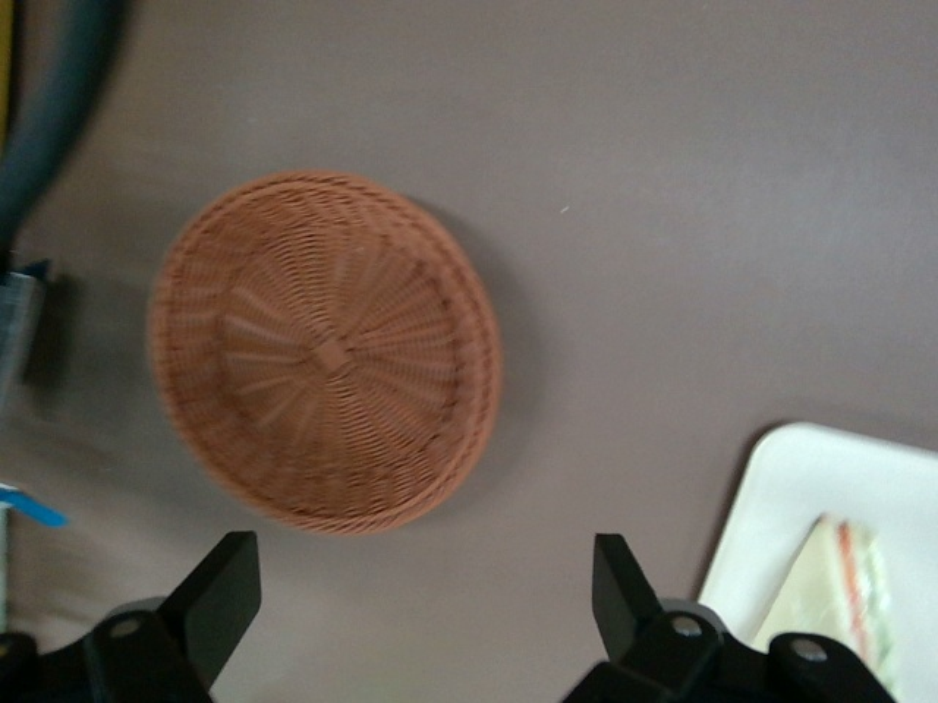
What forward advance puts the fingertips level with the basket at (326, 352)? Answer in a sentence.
To be level with the basket at (326, 352), the gripper must still advance 326mm.
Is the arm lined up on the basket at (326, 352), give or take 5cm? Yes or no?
No.
